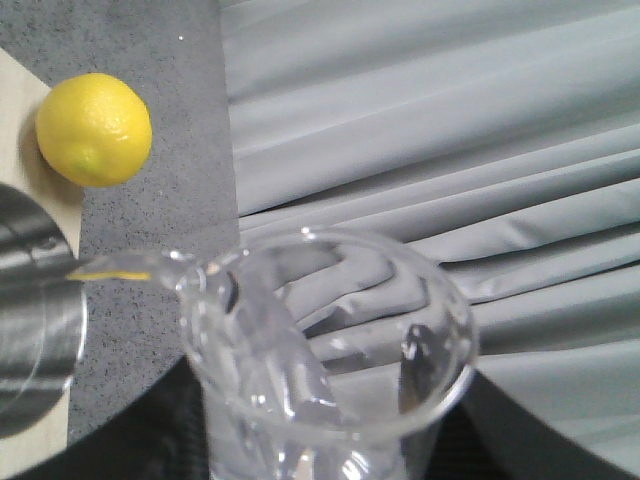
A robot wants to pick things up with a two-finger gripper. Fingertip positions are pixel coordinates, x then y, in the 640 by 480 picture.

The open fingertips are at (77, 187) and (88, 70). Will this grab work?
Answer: Yes

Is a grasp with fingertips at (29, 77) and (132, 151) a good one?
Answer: Yes

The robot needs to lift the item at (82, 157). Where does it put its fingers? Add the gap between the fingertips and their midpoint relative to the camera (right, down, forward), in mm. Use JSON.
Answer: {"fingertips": [[81, 67], [94, 195]], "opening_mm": 84, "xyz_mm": [-144, -60, 301]}

